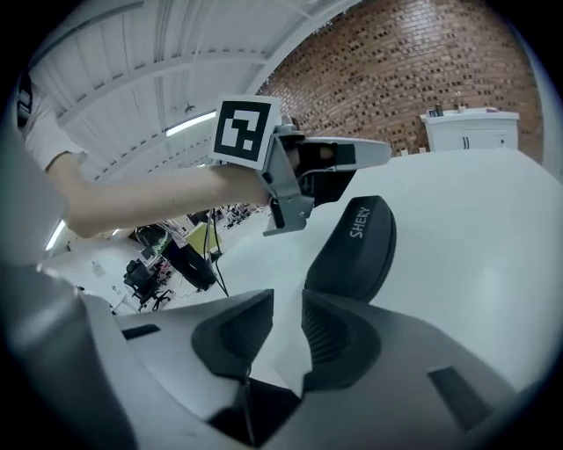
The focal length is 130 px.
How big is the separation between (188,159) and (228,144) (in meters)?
5.759

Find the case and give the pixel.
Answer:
(354,248)

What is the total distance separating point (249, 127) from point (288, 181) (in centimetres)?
6.0

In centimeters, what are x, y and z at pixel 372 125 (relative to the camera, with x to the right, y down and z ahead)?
(117.6, -133.5, 131.7)

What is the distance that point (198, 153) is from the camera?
13.574ft

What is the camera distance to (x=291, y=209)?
14.1 centimetres

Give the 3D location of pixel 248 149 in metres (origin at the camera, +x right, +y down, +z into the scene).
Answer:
(-0.031, -0.067, 0.105)

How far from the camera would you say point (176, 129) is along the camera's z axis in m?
1.691

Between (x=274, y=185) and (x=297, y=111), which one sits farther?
(x=297, y=111)

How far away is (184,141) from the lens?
2821mm

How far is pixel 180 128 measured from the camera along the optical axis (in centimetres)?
175.5

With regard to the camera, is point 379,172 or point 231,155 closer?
point 231,155

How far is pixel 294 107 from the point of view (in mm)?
1812

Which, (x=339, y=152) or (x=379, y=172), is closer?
(x=339, y=152)

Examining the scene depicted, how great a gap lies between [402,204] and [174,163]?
5.569 m

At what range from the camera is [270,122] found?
9.6cm

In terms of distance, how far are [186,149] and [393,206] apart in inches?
201.29

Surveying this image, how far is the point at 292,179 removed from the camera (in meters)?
0.117
